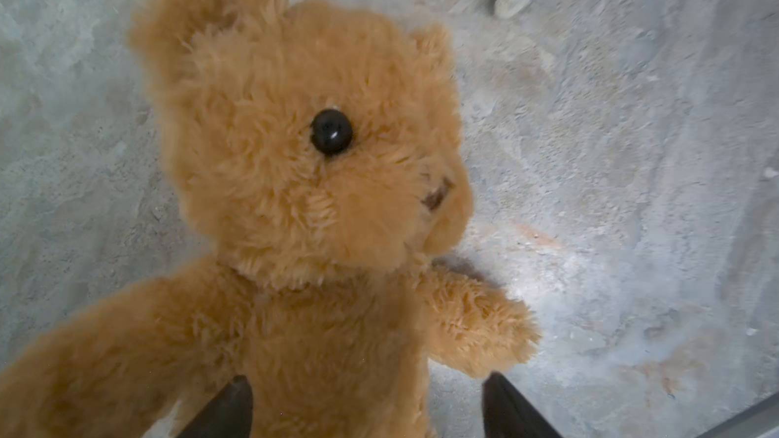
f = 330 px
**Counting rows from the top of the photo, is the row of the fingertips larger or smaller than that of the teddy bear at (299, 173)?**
Larger.

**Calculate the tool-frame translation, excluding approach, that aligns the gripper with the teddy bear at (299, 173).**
Left 1.9 centimetres, up 5.0 centimetres.

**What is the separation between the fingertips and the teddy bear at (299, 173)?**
6.2 centimetres.

